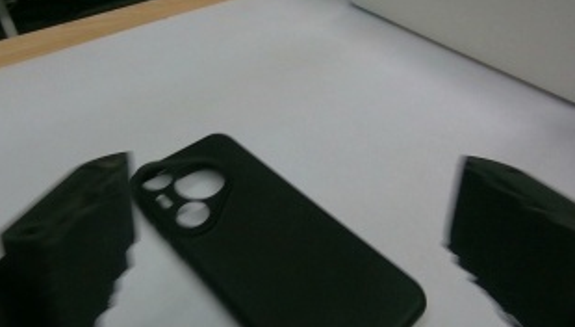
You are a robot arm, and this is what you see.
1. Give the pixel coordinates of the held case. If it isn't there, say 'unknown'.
unknown
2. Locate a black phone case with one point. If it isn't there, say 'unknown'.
<271, 255>
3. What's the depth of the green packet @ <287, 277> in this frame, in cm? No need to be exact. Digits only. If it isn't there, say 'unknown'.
unknown
